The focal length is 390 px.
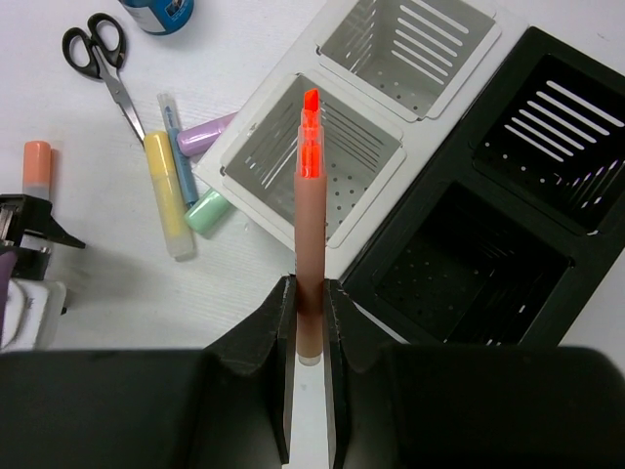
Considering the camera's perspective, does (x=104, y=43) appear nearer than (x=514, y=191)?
No

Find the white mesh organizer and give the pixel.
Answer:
[415,74]

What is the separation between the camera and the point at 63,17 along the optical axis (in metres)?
0.401

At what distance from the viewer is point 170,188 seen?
347 millimetres

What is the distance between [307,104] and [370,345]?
2.89 inches

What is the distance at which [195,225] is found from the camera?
0.339 meters

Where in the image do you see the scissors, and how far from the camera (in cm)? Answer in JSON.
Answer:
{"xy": [97, 55], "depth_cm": 38.4}

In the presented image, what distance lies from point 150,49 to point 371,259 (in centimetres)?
33.1

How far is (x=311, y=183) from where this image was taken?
0.124 m

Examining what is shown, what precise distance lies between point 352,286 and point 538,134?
0.189m

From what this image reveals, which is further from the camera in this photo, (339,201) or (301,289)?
(339,201)

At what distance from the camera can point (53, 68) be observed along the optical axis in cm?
39.4

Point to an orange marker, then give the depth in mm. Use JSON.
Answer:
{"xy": [312, 225], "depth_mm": 130}

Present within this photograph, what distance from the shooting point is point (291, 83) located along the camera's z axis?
0.225 meters

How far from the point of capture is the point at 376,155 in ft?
0.865

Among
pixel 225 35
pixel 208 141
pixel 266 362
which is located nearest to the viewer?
pixel 266 362

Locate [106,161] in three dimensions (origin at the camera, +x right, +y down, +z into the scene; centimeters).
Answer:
(-19.8, -6.9, 37.3)

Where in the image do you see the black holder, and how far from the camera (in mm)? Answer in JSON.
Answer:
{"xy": [575, 253], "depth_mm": 197}

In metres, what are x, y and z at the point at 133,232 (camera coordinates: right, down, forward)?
(-0.166, -0.001, 0.361)

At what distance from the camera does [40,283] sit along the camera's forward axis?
0.668 feet

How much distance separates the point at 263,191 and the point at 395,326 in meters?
0.150
